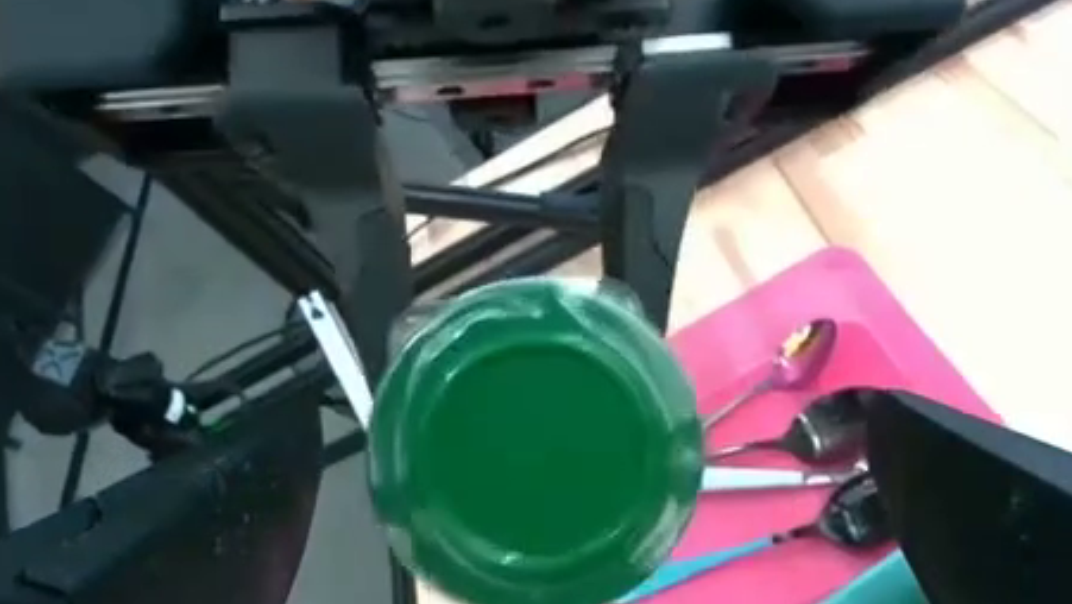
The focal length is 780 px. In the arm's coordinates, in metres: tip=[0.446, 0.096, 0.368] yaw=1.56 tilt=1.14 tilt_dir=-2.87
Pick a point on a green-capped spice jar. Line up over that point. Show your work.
Green-capped spice jar: at (536, 426)
Spot straight below the gripper: (615, 437)
Gap right in the image ≈ -0.005 m
Gap up in the image ≈ -0.003 m
Image right, in the arm's axes = (cos(yaw), sin(yaw)) = (cos(1.56), sin(1.56)) = (0.011, 1.000)
Image up, in the arm's axes = (-sin(yaw), cos(yaw)) = (-1.000, 0.011)
Move = gap right × image right + gap up × image up = -0.005 × (0.011, 1.000) + (-0.003) × (-1.000, 0.011) = (0.003, -0.005) m
New position = tip + move = (0.446, 0.096) + (0.003, -0.005) = (0.449, 0.091) m
Distance to move = √(0.003² + (-0.005)²) = 0.006 m
Lined up already (within 0.02 m)? 0.006 < 0.02, so yes
